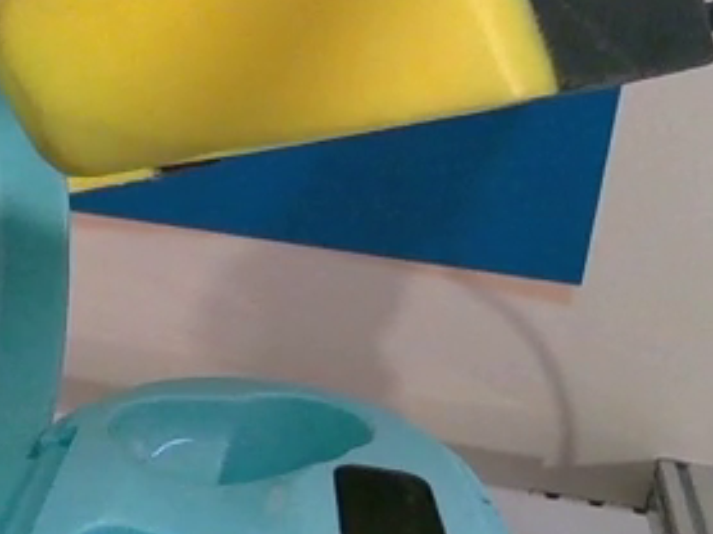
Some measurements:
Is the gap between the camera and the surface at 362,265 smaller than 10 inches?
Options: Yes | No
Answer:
No
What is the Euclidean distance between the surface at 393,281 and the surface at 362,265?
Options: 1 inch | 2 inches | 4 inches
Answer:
1 inch
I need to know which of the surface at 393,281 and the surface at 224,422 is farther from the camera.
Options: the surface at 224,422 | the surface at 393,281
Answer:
the surface at 393,281
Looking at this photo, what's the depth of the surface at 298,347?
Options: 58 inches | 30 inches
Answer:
30 inches
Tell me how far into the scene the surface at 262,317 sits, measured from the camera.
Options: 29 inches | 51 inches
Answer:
29 inches
